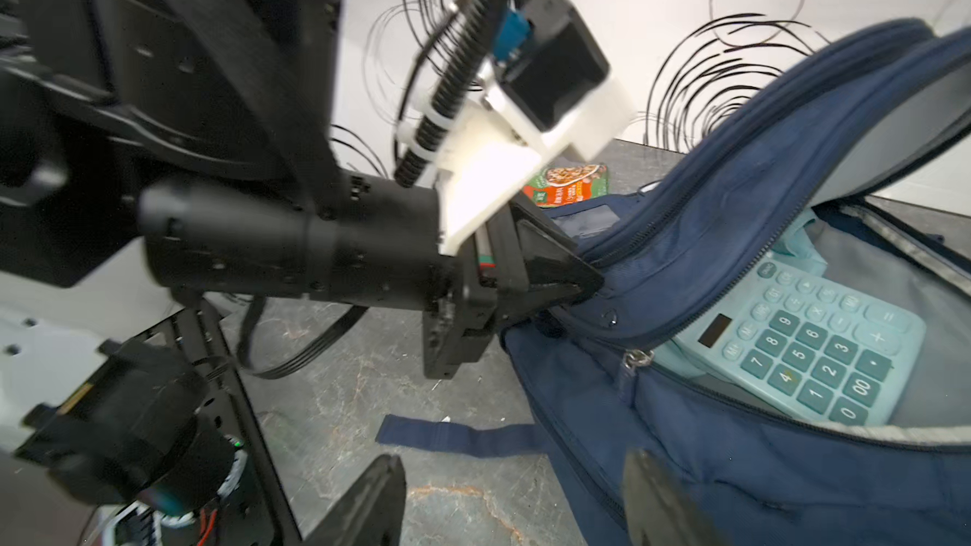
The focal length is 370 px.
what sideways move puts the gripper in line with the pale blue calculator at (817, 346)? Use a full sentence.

With respect to the gripper tips, the lateral displacement of the pale blue calculator at (817, 346) is 215 mm right.

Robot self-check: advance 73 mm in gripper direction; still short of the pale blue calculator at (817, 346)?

yes

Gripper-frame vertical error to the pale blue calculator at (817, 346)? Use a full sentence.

The up/down offset of the pale blue calculator at (817, 346) from the tool axis, in the gripper frame, is 78 mm down.

